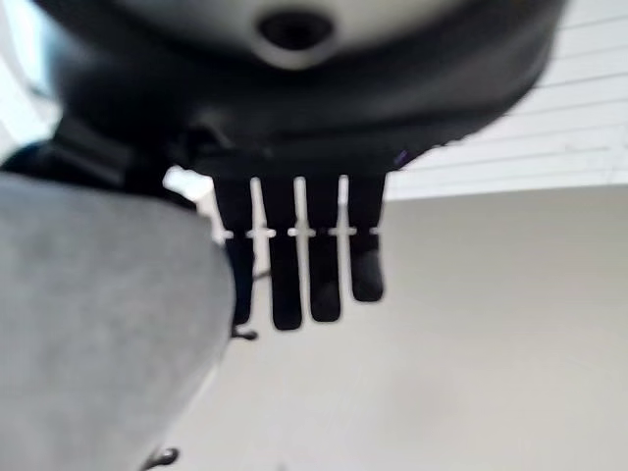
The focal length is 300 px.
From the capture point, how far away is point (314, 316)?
0.120 metres

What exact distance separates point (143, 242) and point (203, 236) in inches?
0.56

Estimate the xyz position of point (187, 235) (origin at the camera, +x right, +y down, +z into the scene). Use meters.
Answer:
(-0.032, -0.003, 0.075)

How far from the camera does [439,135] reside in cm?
6.2

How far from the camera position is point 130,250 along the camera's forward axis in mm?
69

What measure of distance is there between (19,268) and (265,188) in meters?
0.070

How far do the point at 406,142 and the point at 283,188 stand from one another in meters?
0.054

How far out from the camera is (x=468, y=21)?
0.042 metres

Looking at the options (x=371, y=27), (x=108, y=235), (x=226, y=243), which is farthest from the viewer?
(x=226, y=243)

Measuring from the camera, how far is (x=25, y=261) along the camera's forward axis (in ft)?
0.183

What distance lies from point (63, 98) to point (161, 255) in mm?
34

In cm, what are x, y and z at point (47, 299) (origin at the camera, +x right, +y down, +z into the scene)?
(-5.3, 1.1, 5.9)

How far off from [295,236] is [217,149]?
5.9cm

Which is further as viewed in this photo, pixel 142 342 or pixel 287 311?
pixel 287 311

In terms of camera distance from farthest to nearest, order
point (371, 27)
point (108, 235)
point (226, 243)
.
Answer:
1. point (226, 243)
2. point (108, 235)
3. point (371, 27)

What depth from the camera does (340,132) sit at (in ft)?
0.195

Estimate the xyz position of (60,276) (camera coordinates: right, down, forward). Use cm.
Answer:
(-5.1, 0.6, 6.0)

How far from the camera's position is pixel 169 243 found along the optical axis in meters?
0.071

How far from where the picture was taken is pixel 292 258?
12.0cm

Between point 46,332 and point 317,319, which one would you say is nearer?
point 46,332

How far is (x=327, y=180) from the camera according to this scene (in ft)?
0.327

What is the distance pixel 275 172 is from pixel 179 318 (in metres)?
0.044

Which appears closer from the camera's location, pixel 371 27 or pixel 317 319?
pixel 371 27
